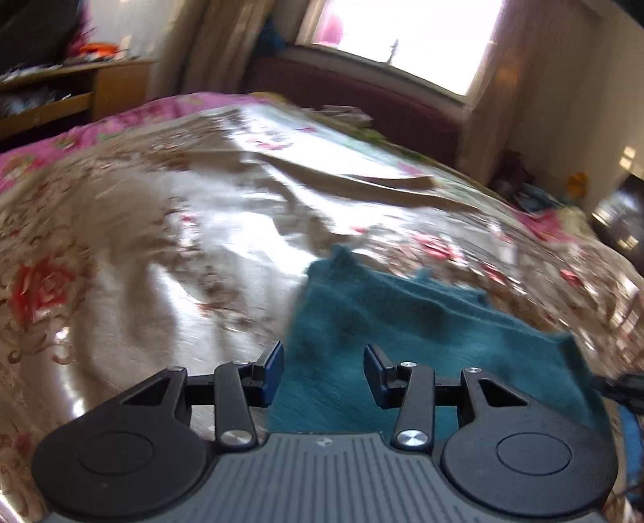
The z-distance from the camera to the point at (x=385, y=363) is 11.2 cm.
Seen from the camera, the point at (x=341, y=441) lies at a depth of 6.0 cm.
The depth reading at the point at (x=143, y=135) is 49.0 cm.
